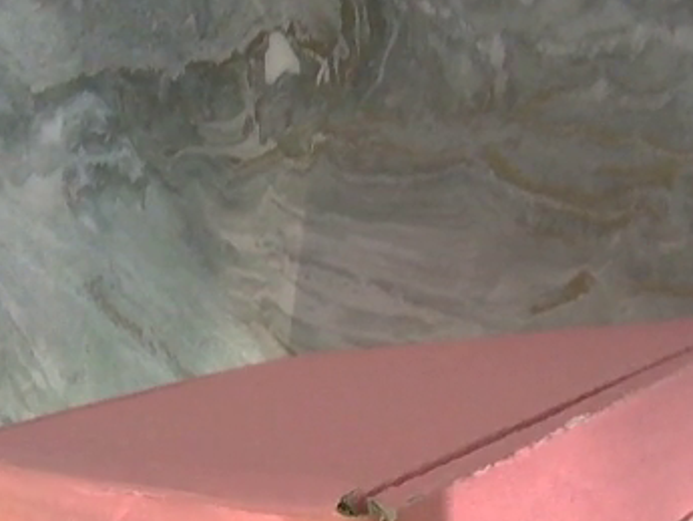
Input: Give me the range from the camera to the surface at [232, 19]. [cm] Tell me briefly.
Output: The surface at [232, 19] is at a depth of 32.7 cm.
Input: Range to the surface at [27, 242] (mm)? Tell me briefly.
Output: The surface at [27, 242] is at a depth of 539 mm.
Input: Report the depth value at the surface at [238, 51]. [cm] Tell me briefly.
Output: From where the picture was taken, the surface at [238, 51] is about 32.6 cm away.
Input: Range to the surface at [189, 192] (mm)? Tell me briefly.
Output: Along the camera's viewing axis, the surface at [189, 192] is 370 mm out.
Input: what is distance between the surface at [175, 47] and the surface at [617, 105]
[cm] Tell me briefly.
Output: The estimated distance from the surface at [617, 105] to the surface at [175, 47] is 22.4 cm.
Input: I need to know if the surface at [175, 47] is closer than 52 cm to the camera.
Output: yes
